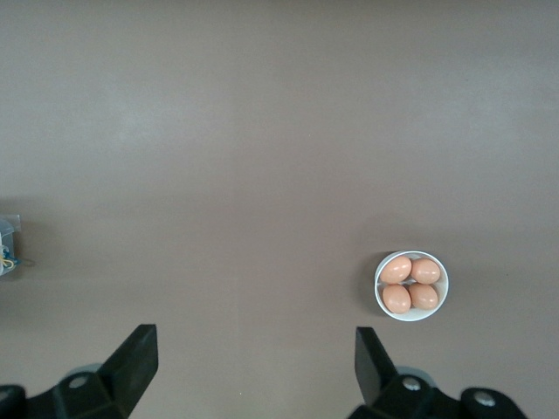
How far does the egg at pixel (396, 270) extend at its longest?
5.5 cm
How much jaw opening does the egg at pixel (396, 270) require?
3.6 cm
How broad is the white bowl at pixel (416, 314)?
11.6 cm
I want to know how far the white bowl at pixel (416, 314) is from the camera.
55.2 cm
